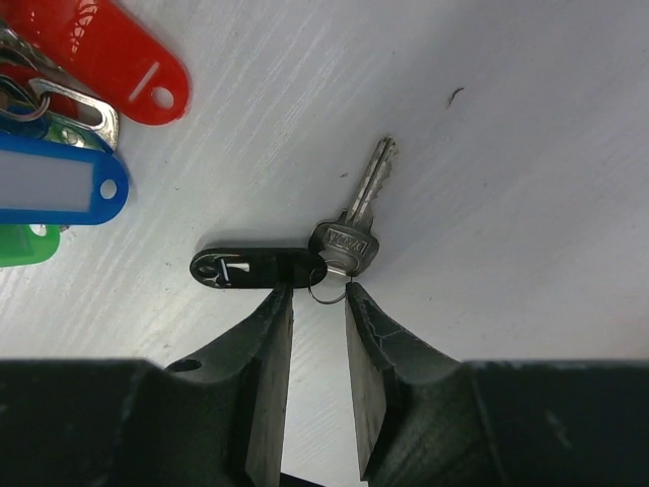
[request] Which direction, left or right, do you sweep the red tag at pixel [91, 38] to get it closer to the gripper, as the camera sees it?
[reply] Right
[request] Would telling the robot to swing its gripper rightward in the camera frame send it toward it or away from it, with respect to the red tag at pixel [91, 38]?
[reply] Away from it
